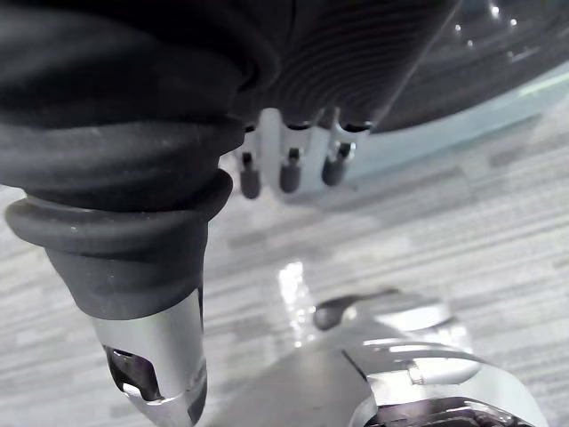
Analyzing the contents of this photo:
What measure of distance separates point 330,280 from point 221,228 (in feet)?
0.947

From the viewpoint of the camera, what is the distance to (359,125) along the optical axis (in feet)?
0.339

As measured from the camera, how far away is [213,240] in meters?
0.666

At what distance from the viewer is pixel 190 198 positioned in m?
0.061

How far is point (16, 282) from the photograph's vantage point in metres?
0.801

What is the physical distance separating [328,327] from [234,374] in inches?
9.51

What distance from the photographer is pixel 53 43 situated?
3.0 cm

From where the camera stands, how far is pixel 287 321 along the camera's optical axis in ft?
1.957

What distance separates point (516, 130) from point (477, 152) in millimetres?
90

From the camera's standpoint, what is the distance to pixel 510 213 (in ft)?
1.750

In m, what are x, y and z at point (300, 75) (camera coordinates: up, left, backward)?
(0.035, -0.006, -0.065)

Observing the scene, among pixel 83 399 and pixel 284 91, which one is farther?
pixel 83 399

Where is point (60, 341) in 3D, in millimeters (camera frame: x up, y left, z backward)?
(-324, 589, -730)

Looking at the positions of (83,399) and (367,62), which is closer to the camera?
(367,62)

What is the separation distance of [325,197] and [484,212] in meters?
0.321

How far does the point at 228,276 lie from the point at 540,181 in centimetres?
68.9

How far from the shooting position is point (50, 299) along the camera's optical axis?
0.759m

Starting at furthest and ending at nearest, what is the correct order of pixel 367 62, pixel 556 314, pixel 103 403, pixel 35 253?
1. pixel 35 253
2. pixel 103 403
3. pixel 556 314
4. pixel 367 62

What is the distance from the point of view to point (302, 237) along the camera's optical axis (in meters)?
0.616

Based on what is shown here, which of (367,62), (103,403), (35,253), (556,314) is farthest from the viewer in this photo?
(35,253)

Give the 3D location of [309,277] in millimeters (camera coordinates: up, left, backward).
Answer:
(-121, -76, -599)

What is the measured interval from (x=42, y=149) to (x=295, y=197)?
0.602 metres
